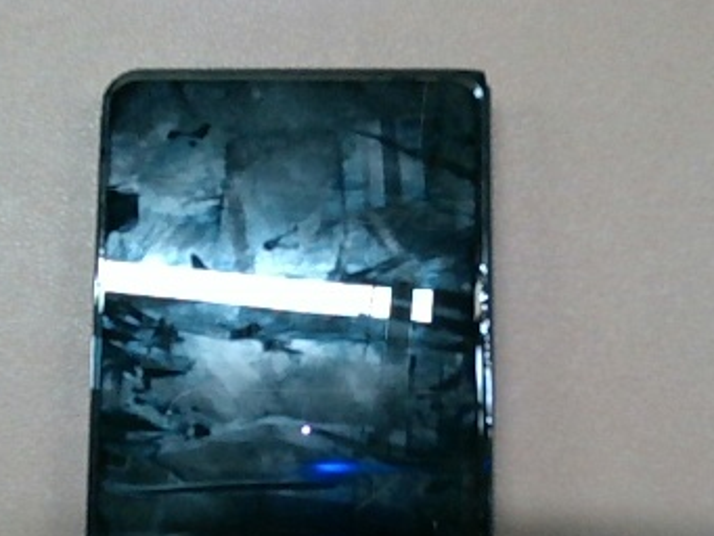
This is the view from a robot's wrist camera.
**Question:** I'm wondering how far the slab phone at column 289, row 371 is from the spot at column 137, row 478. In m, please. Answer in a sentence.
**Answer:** Going straight from the spot at column 137, row 478 to the slab phone at column 289, row 371 covers 0.032 m.

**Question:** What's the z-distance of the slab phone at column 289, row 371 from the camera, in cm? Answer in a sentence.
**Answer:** Seen from the camera, the slab phone at column 289, row 371 lies at a depth of 13.9 cm.

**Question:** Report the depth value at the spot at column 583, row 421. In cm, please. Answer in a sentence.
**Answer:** Measured from the camera, the spot at column 583, row 421 is 15.3 cm away.

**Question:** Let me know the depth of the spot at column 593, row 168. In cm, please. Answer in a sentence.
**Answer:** The camera sees the spot at column 593, row 168 at a depth of 16.1 cm.

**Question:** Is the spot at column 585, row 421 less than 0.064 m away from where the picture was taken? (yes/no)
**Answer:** no

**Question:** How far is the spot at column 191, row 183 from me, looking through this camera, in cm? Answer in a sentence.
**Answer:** Along the camera's viewing axis, the spot at column 191, row 183 is 14.5 cm out.

